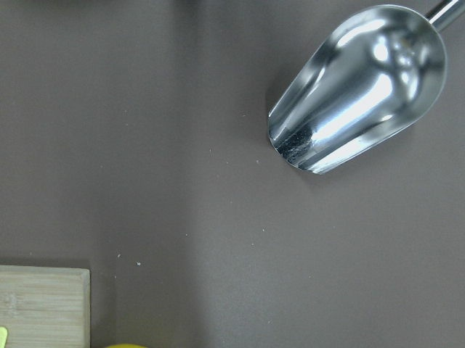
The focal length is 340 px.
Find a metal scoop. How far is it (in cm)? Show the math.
Location: (373, 77)
Opposite edges: (328, 37), (417, 119)
Span in pixels = √((417 − 328)² + (119 − 37)²) = 121 px
Real span ≈ 9.8 cm
Distance from the camera = focal length × real span ÷ span in pixels = 340 × 9.8 ÷ 121 = 27.5 cm
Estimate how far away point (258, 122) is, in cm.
29.8
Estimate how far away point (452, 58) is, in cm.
29.4
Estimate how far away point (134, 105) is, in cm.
29.7
